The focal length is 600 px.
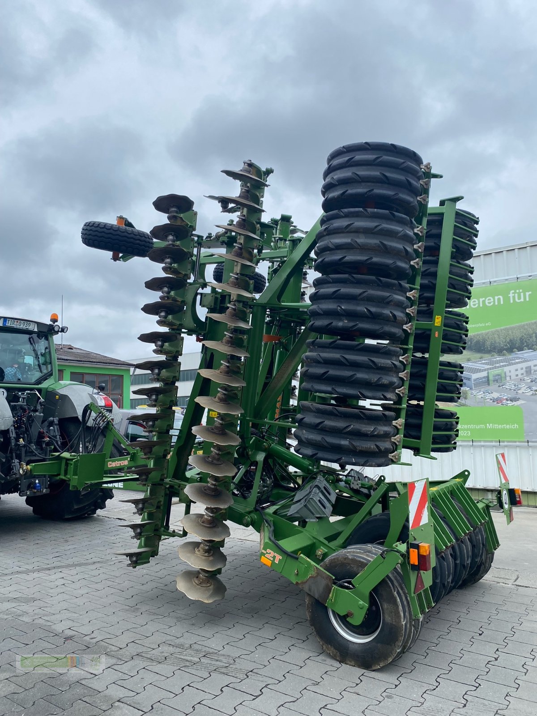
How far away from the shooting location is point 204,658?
3994 millimetres

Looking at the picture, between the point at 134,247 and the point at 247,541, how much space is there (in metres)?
3.98

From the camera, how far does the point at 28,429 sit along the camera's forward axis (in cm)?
796

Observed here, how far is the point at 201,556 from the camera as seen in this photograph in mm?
4637

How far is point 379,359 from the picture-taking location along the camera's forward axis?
4.23 m

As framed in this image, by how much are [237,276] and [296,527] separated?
2.02m

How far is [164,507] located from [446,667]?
8.87 feet

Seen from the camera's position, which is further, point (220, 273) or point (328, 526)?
point (220, 273)

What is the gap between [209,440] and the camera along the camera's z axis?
4547 mm

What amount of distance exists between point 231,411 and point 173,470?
1.31 metres

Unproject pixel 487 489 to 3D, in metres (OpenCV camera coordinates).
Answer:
(3.83, 2.31, 10.42)

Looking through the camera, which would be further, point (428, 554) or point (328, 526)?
point (328, 526)

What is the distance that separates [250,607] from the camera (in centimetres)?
513

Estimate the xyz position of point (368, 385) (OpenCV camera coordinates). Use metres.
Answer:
(0.71, 0.19, 4.21)

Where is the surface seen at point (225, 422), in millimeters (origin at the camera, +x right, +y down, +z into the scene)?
(-338, 503, 4668)

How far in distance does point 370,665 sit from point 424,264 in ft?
10.4

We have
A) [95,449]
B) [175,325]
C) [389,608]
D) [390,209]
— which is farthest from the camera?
[95,449]

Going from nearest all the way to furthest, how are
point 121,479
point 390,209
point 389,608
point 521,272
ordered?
point 389,608, point 390,209, point 121,479, point 521,272

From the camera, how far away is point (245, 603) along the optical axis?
523 centimetres

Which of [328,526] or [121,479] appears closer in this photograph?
[328,526]

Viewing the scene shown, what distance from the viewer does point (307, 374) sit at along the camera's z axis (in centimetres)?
440

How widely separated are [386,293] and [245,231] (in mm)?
1218

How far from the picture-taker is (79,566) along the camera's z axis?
6.36 meters
